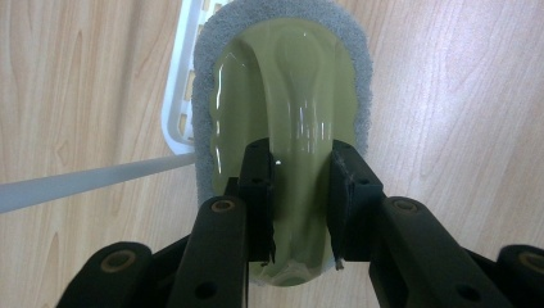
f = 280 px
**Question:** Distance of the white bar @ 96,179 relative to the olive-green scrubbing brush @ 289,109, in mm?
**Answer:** Roughly 73 millimeters in a straight line.

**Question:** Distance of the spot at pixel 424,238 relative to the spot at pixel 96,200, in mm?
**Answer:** Roughly 260 millimeters in a straight line.

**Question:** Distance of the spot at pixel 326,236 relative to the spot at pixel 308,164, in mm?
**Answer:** Roughly 28 millimeters in a straight line.

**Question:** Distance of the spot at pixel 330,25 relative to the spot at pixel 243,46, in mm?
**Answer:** Roughly 40 millimeters in a straight line.

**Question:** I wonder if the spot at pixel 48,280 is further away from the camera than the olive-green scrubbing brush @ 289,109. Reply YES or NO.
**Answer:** YES

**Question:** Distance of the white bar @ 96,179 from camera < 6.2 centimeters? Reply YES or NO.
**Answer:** NO

